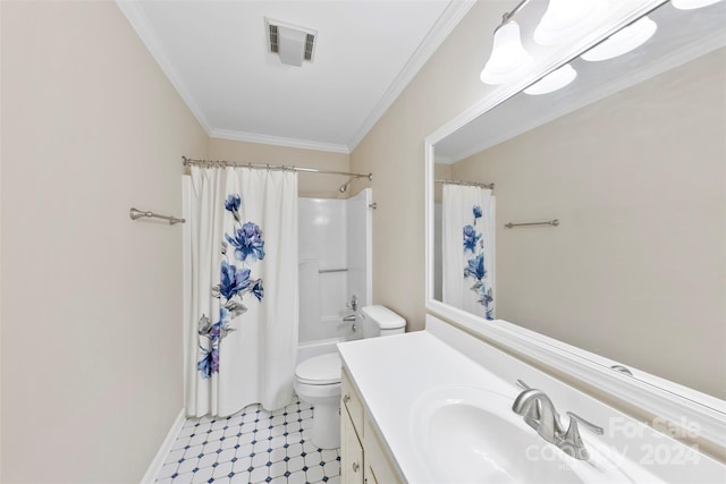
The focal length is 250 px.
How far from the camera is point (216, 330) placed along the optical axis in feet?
5.96

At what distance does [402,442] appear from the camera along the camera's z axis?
1.97 feet

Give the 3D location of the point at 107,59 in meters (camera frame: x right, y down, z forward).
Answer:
(-1.03, -0.74, 1.00)

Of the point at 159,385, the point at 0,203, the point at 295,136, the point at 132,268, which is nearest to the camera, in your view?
the point at 0,203

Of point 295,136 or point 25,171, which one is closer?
point 25,171

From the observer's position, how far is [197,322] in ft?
5.91

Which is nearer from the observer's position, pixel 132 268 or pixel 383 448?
pixel 383 448

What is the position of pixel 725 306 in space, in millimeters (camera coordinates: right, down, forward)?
(687, 123, 472)

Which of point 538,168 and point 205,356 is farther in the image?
point 205,356

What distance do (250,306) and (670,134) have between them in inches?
85.9

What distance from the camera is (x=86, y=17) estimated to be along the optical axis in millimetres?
888

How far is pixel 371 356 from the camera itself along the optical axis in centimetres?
104

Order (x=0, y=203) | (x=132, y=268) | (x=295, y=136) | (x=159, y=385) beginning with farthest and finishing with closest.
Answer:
(x=295, y=136) → (x=159, y=385) → (x=132, y=268) → (x=0, y=203)

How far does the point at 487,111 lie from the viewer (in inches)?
38.4

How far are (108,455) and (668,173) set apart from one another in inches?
80.6

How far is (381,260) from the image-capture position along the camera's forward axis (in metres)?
1.95

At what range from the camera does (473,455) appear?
2.31 feet

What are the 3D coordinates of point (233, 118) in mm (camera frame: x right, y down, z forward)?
(-1129, -1075, 2162)

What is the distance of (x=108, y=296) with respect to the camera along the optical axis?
1.01 metres

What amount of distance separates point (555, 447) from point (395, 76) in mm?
1871

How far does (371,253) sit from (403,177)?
2.50ft

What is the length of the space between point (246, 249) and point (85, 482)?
130 centimetres

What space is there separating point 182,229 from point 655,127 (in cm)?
231
